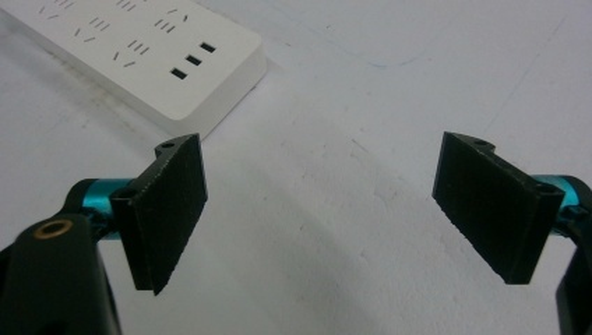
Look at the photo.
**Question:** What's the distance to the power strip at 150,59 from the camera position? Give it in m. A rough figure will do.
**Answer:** 0.20 m.

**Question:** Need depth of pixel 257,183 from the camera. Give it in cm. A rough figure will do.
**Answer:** 19 cm.

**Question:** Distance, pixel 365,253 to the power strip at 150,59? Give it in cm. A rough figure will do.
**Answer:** 19 cm.

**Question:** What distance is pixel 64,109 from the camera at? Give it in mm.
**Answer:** 222 mm.

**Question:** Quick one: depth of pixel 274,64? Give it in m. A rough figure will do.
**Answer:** 0.24 m.

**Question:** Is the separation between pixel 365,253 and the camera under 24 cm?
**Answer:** Yep.

